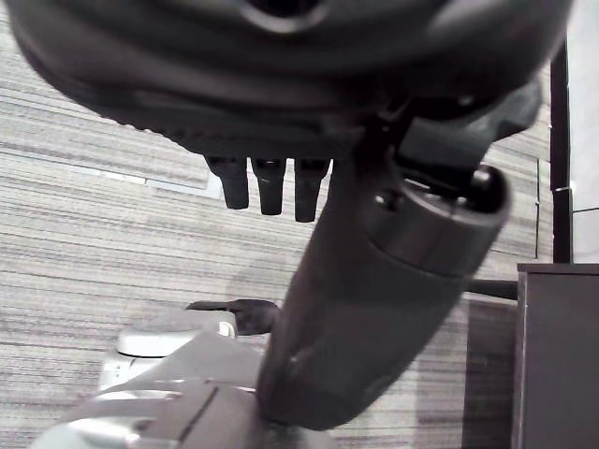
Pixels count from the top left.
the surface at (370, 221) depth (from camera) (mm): 65
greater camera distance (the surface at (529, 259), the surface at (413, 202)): surface at (529, 259)
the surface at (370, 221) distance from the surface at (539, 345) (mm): 586
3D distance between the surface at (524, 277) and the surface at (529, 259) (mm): 437
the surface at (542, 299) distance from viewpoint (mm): 469
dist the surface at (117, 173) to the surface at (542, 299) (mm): 825
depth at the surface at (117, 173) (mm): 569
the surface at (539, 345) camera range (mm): 464
